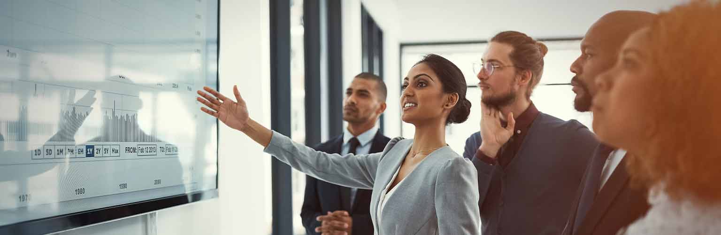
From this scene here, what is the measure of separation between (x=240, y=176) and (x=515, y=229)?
1.44 m

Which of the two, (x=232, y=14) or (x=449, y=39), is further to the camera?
(x=449, y=39)

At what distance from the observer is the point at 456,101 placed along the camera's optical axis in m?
2.06

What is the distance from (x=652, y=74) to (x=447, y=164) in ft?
3.78

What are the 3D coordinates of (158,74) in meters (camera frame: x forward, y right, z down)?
(2.05, -0.71, -0.15)

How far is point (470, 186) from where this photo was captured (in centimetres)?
171

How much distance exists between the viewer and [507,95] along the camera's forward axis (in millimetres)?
2125

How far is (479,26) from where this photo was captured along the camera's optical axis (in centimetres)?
930

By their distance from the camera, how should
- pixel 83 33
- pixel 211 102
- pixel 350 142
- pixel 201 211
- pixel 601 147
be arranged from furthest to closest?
pixel 350 142
pixel 201 211
pixel 211 102
pixel 83 33
pixel 601 147

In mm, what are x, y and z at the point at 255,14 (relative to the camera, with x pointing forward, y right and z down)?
(2941, -534, -522)

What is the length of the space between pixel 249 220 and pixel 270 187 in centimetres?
55

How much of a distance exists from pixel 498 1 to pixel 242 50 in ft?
19.0

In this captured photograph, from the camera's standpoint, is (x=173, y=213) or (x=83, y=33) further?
(x=173, y=213)

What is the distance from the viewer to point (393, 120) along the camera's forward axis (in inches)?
372

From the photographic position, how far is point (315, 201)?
3.17 m

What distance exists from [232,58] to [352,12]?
10.0ft

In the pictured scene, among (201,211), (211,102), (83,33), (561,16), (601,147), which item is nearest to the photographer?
(601,147)

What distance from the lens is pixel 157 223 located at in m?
2.12

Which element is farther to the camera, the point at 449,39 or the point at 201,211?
the point at 449,39

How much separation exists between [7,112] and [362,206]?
1.91 meters

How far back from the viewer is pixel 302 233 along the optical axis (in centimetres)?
459

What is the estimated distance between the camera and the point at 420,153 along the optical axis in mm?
1996

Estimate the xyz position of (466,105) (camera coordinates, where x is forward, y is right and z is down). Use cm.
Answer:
(211, 38, -4)
